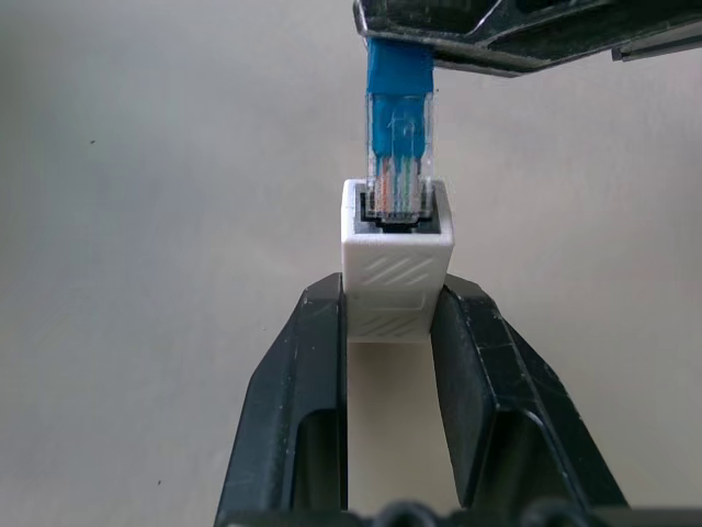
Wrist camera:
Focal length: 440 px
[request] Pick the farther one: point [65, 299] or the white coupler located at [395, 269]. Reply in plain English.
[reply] Of the pair point [65, 299] and the white coupler located at [395, 269], the one farther out is point [65, 299].
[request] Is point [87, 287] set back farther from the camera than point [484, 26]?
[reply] Yes
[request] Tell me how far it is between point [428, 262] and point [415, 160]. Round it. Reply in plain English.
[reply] The estimated distance from point [415, 160] to point [428, 262] is 0.02 metres.
